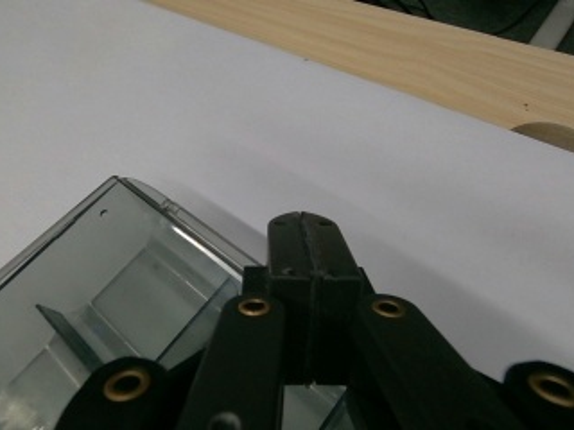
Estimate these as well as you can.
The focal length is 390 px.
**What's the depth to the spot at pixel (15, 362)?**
16.8 cm or so.

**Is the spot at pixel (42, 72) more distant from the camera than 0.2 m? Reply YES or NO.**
YES

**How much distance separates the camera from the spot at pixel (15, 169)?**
The camera is 24.1 cm from the spot at pixel (15, 169).

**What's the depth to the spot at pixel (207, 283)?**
The camera is 18.4 cm from the spot at pixel (207, 283).

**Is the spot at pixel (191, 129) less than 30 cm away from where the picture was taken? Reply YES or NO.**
YES

